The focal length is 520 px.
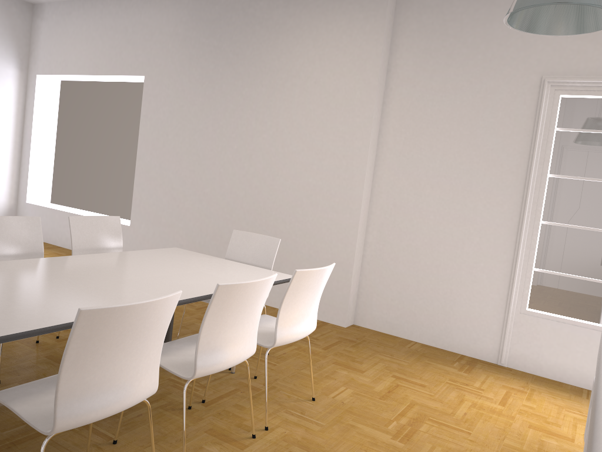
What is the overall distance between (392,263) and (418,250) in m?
0.30

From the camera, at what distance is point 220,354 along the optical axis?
2491 millimetres

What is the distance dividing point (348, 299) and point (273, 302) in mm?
903

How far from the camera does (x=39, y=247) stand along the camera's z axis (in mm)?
3693

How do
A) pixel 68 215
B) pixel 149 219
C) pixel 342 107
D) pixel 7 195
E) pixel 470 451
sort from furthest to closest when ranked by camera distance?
1. pixel 7 195
2. pixel 68 215
3. pixel 149 219
4. pixel 342 107
5. pixel 470 451

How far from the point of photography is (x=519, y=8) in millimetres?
2194

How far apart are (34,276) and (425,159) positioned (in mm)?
3481

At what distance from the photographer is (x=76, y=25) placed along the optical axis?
7.33m

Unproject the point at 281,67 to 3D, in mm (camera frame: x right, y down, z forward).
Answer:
(-210, -1570, 5568)

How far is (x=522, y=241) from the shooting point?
4.49 meters

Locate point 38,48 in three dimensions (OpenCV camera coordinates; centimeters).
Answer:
(-392, -248, 778)

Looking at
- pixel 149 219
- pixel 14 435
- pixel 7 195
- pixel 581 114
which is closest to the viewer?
pixel 14 435

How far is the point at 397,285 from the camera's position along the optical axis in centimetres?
510

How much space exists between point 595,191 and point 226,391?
10.8ft

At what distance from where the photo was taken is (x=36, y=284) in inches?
106

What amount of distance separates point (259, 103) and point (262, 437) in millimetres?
3762

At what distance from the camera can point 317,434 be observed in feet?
9.75

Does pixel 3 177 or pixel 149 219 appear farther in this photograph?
pixel 3 177

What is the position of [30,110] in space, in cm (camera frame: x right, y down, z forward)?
(-409, -157, 789)

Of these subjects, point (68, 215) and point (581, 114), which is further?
point (68, 215)

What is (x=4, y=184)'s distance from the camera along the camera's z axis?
310 inches

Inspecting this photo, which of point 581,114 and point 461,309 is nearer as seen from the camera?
point 581,114

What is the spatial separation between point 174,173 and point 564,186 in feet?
14.0
